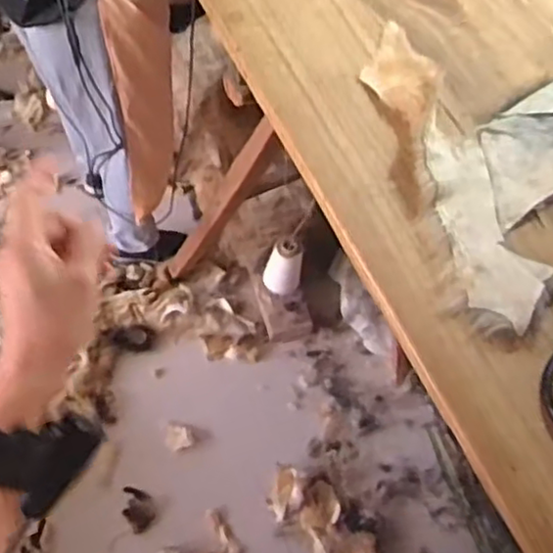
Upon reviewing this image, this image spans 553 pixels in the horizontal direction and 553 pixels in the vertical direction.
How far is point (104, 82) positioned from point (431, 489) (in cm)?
114.5

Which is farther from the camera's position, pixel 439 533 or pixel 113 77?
pixel 439 533

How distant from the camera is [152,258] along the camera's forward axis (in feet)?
5.849

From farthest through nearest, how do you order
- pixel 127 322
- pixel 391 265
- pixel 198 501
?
pixel 127 322 → pixel 198 501 → pixel 391 265

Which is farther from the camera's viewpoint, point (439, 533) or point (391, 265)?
point (439, 533)

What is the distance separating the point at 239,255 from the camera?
1818 millimetres

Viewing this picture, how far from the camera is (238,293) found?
1.792 meters

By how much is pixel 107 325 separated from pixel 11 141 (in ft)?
2.296

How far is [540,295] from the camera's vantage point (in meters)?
0.688

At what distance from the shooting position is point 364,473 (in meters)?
1.553

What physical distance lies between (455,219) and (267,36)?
0.341 m

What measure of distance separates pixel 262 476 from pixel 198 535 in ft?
0.637

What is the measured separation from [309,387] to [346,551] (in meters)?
0.382

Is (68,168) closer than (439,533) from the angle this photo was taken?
No

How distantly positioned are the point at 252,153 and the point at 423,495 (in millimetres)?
894

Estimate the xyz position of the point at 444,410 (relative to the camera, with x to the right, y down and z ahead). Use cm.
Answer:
(15.4, 12.3, 63.7)

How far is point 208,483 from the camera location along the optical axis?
1.509 metres

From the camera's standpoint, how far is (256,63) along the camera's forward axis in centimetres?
82.5

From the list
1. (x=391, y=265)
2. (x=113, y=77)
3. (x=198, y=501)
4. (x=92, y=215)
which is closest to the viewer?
(x=391, y=265)

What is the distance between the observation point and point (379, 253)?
70.8 centimetres

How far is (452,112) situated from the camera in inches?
33.17

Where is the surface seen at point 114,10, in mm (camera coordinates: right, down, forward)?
(-264, -433, 1063)

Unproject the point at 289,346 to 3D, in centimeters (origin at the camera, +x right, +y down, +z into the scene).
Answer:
(3.1, 17.9, 172.8)
